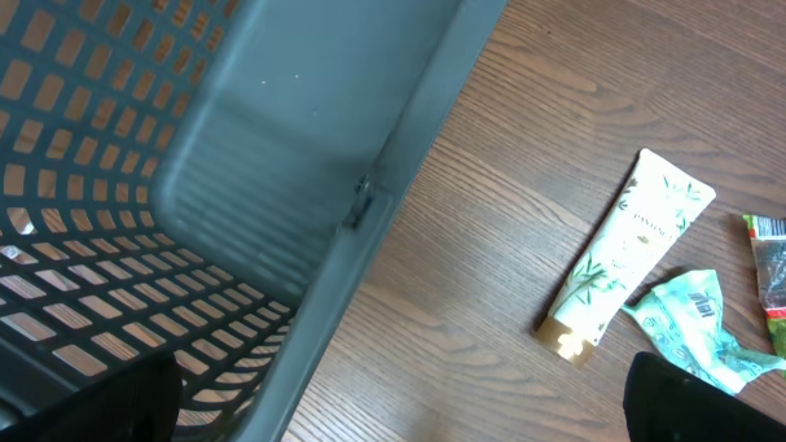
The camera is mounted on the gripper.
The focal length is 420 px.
The side of the gripper that the tube at [663, 198] is on is the right.
In the left-right direction, the basket at [211, 122] is displaced from the claw by 21 cm to the left.
The approach depth from the fingertips to the packet at [677, 314] is about 23 cm.
